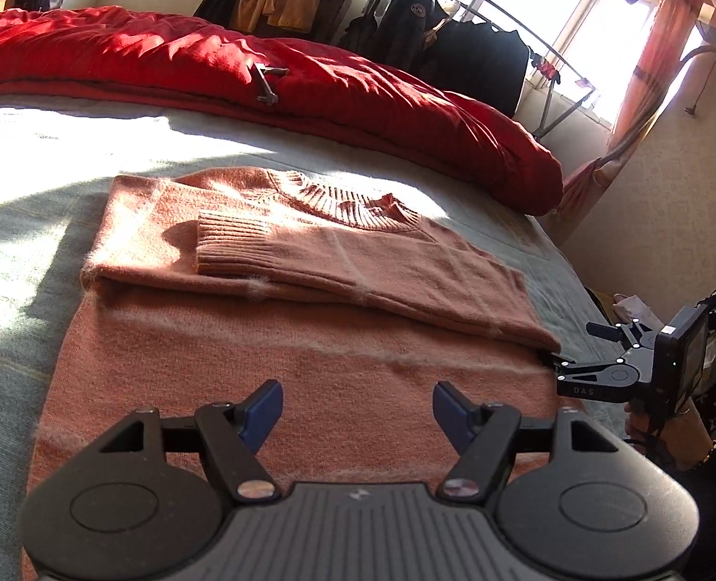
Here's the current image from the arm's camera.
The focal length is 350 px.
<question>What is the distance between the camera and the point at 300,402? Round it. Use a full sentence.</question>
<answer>From the viewpoint of this photo, the point at 300,402 is 20 centimeters away.</answer>
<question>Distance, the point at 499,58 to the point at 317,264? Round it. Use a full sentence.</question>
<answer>Taking depth into account, the point at 499,58 and the point at 317,264 are 177 centimeters apart.</answer>
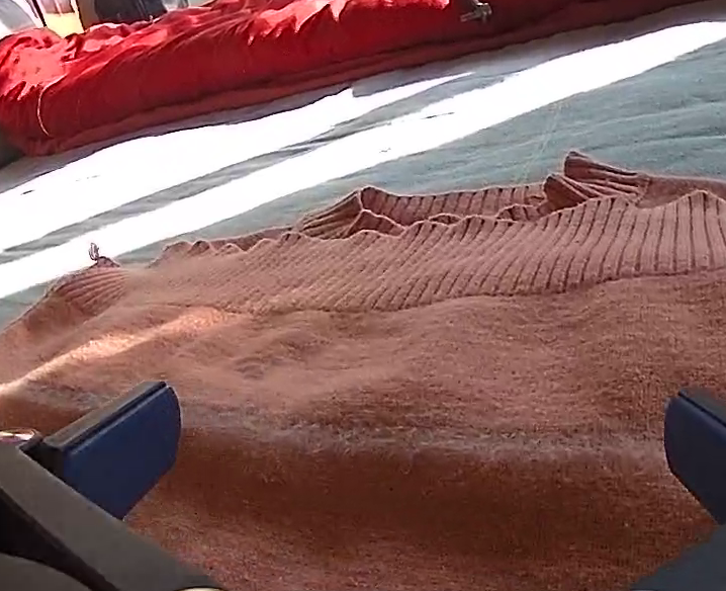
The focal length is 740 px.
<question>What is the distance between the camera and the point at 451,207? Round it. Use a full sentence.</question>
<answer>From the viewpoint of this photo, the point at 451,207 is 41 centimeters away.</answer>
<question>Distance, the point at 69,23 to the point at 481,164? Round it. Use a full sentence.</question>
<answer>Taking depth into account, the point at 69,23 and the point at 481,164 are 164 centimeters apart.</answer>
